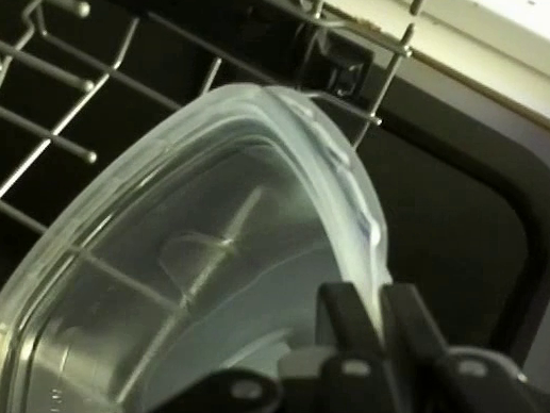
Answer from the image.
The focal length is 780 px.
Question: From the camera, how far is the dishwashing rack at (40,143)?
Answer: Somewhere near 39.5 centimeters.

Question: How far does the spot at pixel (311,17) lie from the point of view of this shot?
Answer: 37.6 centimeters from the camera.

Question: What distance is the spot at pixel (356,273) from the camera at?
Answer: About 17.3 centimeters.

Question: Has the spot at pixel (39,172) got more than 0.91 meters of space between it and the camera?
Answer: nope

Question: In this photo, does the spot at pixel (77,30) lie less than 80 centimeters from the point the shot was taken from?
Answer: yep

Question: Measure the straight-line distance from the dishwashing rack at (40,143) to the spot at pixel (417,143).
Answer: Straight line: 20.0 centimeters.

